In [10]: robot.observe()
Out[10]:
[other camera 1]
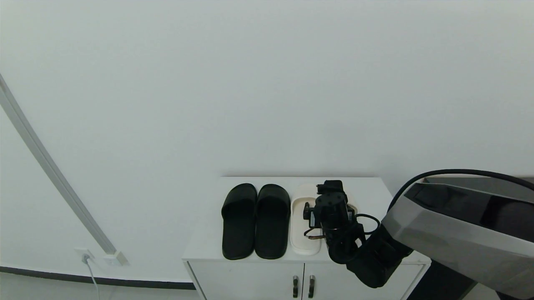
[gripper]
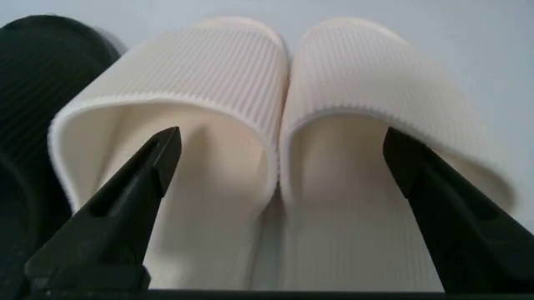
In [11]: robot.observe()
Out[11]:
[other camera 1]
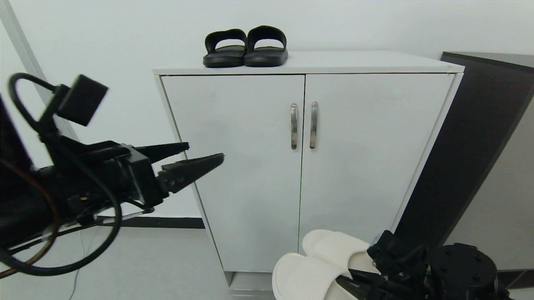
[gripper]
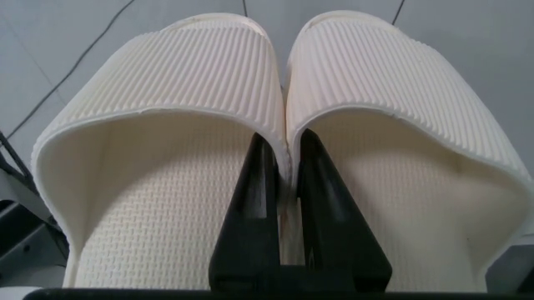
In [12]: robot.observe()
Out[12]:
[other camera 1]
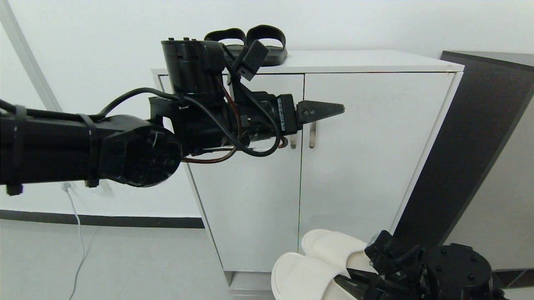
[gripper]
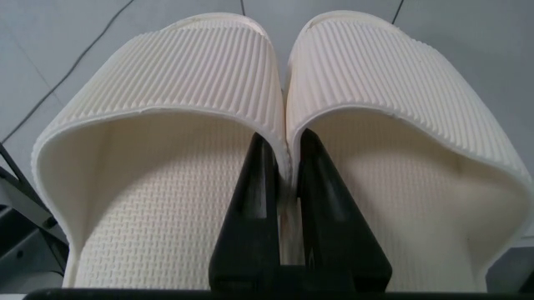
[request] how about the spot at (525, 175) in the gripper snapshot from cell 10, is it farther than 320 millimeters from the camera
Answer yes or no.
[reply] no
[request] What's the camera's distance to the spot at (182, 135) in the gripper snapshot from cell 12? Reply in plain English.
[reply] The camera sees the spot at (182, 135) in the gripper snapshot from cell 12 at a depth of 155 millimeters.
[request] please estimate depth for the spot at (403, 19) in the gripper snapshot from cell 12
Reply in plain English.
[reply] The camera's distance to the spot at (403, 19) in the gripper snapshot from cell 12 comes out to 295 millimeters.
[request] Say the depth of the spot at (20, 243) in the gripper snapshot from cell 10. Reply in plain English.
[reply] The estimated depth of the spot at (20, 243) in the gripper snapshot from cell 10 from the camera is 126 millimeters.
